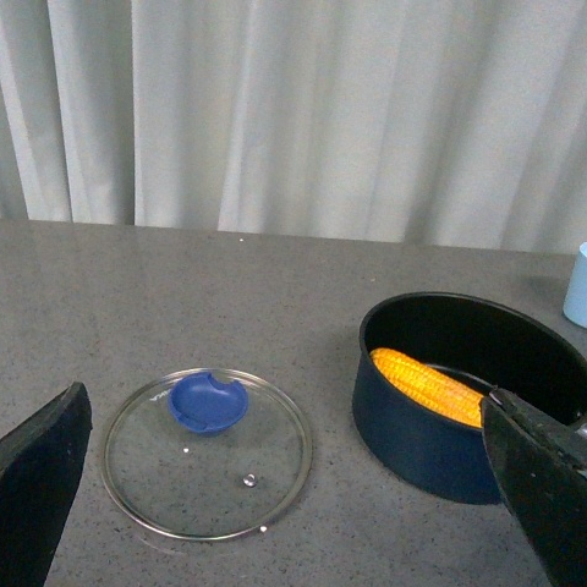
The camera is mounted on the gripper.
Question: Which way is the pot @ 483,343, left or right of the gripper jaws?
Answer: Right

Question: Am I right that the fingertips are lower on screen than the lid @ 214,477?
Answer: Nope

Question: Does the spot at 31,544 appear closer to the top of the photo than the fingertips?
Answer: Nope

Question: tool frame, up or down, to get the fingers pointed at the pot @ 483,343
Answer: Down

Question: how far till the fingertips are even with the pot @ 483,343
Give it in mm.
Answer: 288 mm

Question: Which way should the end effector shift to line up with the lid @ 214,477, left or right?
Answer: Left

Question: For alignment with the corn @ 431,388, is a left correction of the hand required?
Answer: Nope

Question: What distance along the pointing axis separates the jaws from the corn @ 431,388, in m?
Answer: 0.220 m

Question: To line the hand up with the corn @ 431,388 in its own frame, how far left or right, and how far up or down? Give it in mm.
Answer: 145 mm right and 182 mm down

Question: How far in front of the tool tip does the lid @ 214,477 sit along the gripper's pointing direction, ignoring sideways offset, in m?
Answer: 0.176 m

